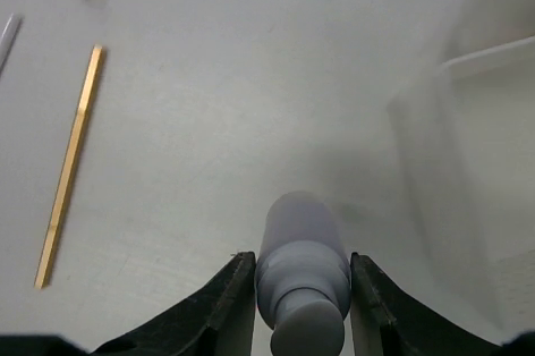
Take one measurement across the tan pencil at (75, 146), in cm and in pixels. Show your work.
Physical span ~ 15.2 cm
Edge pixels: (40, 288), (100, 46)
Span in the image = sqrt((100 - 40)**2 + (288 - 46)**2) = 249 px
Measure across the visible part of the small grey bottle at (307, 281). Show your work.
Physical span ~ 2.6 cm
Edge pixels: (256, 286), (349, 278)
Span in the image = sqrt((349 - 256)**2 + (286 - 278)**2) = 93 px
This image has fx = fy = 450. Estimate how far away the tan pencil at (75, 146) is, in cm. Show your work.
Distance = focal length * physical span / span in the image = 450 * 15.2 / 249 = 27.5 cm
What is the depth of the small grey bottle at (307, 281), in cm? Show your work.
Distance = focal length * physical span / span in the image = 450 * 2.6 / 93 = 12.6 cm
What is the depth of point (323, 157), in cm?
27.4
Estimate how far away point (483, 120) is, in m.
0.270
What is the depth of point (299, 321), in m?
0.108
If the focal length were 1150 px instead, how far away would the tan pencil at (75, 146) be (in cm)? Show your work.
Distance = focal length * physical span / span in the image = 1150 * 15.2 / 249 = 70.2 cm
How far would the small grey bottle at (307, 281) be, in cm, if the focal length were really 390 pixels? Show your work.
Distance = focal length * physical span / span in the image = 390 * 2.6 / 93 = 10.9 cm
